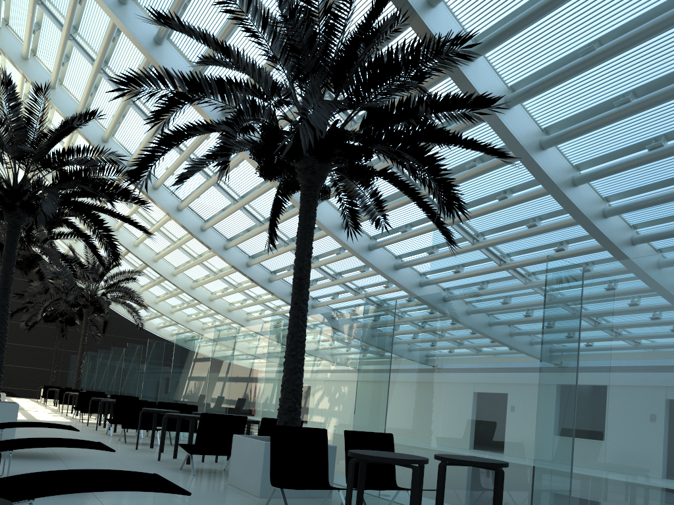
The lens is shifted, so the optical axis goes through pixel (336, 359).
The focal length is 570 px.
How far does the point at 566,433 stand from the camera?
5.17 meters

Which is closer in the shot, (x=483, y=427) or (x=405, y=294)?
(x=483, y=427)

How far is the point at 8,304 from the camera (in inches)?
426

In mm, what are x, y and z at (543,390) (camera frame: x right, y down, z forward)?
(1806, 272, 5022)

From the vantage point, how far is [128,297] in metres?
23.7

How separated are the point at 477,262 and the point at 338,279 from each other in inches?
195

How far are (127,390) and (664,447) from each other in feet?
58.6

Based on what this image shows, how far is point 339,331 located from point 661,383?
505 cm

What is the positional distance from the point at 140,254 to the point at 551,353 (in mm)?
21658

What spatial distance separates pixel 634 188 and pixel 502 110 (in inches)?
114

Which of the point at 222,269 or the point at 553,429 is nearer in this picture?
the point at 553,429

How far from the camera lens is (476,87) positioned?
8664 millimetres

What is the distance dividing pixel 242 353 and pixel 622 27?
8492 mm

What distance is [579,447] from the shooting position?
5.17 m

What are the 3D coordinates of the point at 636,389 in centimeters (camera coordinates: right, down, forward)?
(250, 25, 478)

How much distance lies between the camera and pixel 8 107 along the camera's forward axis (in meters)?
10.0

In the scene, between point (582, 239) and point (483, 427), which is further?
point (582, 239)

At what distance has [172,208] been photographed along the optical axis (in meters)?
18.4

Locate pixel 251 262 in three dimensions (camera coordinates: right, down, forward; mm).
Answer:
(-2878, -3261, 19377)

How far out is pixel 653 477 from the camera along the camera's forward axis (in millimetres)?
4579

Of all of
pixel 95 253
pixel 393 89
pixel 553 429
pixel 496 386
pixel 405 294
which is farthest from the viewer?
pixel 405 294

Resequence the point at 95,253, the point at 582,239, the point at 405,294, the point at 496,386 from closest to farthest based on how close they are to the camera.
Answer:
1. the point at 496,386
2. the point at 582,239
3. the point at 95,253
4. the point at 405,294

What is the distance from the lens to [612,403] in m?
4.95
